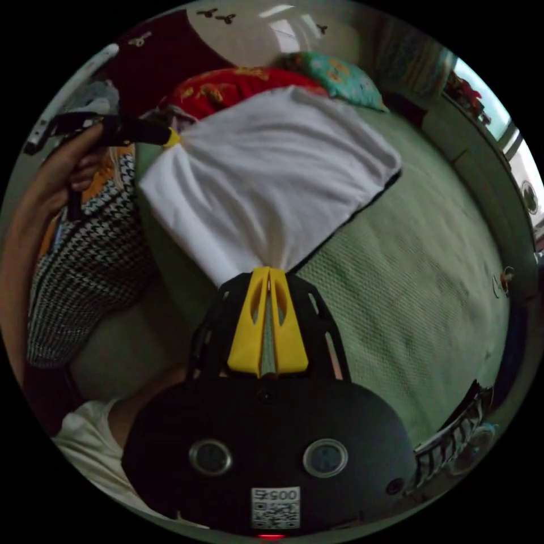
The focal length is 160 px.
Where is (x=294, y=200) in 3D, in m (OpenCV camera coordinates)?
(0.028, -0.102, 0.199)

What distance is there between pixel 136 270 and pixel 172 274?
0.519m

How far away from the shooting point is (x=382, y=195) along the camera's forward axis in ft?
0.973

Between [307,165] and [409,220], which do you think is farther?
[409,220]

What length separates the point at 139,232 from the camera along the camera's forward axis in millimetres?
456

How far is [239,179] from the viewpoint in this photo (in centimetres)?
19.1

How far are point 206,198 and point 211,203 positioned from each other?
1.0 cm

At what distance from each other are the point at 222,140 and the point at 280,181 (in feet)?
0.399

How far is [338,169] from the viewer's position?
0.667 ft

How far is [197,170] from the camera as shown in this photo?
18.9cm

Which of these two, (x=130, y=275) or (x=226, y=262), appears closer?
(x=226, y=262)

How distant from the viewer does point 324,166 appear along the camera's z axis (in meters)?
0.200

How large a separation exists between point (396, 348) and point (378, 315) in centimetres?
8.5

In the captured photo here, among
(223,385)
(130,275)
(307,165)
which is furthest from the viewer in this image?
(130,275)

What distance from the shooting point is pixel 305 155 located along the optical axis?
197mm

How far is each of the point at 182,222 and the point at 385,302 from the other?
36.3 cm

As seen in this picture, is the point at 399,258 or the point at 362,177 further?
the point at 399,258

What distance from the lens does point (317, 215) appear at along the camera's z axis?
20.7cm

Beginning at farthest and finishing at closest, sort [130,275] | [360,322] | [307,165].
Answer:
[130,275] > [360,322] > [307,165]

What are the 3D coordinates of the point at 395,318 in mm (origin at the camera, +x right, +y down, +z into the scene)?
(232, 81, 246)

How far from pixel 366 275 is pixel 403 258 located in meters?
0.115

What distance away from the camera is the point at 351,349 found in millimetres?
232

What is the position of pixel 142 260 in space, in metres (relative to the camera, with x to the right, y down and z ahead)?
(-0.590, -0.068, 0.570)
